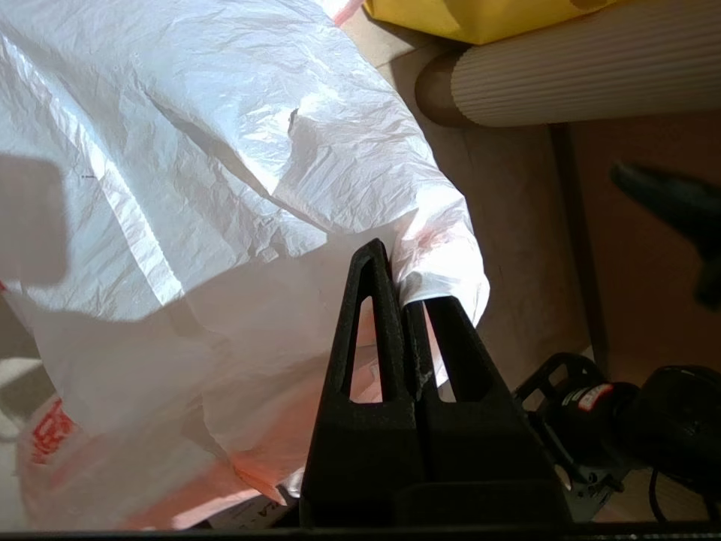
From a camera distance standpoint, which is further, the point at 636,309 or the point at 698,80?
the point at 636,309

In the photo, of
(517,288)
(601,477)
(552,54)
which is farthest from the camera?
(517,288)

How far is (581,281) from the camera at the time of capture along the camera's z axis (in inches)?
54.02

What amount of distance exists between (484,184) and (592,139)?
27.1 cm

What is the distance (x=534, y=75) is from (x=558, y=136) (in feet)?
1.654

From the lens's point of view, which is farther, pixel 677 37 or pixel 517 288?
pixel 517 288

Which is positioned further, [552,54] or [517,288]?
[517,288]

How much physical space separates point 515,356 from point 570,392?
0.732m

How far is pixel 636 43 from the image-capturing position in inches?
23.22

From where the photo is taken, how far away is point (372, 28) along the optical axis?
2.920 feet

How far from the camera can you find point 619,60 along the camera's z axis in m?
0.613

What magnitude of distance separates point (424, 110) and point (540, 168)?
1.283 feet

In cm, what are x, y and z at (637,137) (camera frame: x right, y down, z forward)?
(57.9, -28.0, 103.6)

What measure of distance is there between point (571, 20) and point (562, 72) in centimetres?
6.5

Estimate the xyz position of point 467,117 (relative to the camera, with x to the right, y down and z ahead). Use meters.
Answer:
(0.199, -0.287, 0.924)

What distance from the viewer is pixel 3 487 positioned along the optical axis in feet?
2.205

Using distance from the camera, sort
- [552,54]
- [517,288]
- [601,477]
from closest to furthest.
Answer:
[601,477], [552,54], [517,288]

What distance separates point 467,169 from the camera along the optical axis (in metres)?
1.075

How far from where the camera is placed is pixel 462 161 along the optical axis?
1063mm

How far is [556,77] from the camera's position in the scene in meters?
0.709

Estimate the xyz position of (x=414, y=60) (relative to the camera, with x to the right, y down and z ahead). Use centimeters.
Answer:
(10.4, -40.6, 95.1)

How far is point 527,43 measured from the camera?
724 millimetres

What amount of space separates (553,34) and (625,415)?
0.519 meters
